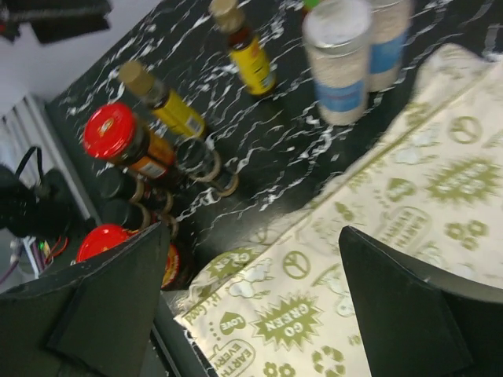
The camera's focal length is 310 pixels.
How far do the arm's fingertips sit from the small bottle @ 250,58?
Distance is 28.3 centimeters.
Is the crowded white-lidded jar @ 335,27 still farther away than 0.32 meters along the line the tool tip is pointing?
No.
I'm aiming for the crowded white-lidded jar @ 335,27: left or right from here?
Right, no doubt.
